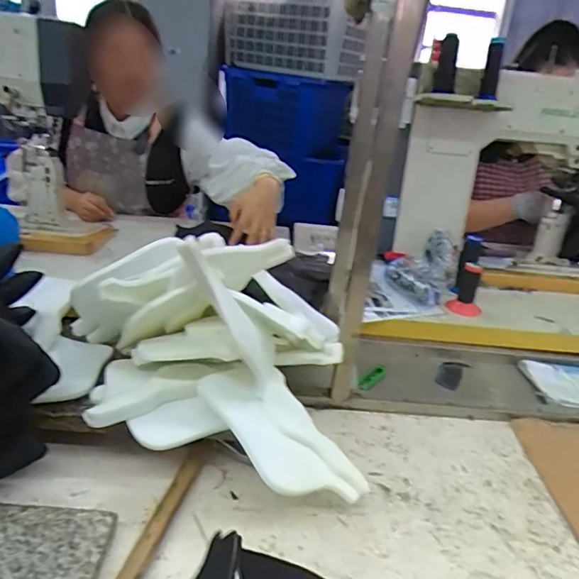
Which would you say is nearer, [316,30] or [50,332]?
[50,332]

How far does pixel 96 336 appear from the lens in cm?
73.1

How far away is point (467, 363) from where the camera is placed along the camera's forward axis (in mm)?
870

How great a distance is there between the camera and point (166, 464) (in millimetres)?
586

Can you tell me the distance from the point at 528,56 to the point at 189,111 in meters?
0.848

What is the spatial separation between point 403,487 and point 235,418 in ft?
0.747

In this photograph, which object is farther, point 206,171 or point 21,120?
point 206,171

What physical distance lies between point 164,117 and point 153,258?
668mm

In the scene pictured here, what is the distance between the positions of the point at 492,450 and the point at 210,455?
385 mm

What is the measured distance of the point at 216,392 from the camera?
56.1 cm

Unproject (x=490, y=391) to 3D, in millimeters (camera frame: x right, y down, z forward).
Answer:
(340, 172, 814)

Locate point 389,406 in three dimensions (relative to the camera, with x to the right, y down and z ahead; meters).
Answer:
(0.151, 0.177, 0.725)

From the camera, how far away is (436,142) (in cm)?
103.3

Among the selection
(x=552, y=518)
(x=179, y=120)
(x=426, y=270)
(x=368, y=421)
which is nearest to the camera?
(x=552, y=518)

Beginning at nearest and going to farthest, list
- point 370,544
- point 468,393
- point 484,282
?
point 370,544
point 468,393
point 484,282

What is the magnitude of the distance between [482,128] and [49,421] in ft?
3.116

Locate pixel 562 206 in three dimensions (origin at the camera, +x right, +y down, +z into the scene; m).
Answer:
(0.632, -0.191, 1.114)

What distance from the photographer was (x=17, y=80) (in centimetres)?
96.1

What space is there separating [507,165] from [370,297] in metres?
0.704

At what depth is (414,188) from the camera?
1.063 meters

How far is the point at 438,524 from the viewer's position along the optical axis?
54.9 centimetres

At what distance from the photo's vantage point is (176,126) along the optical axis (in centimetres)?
119.3
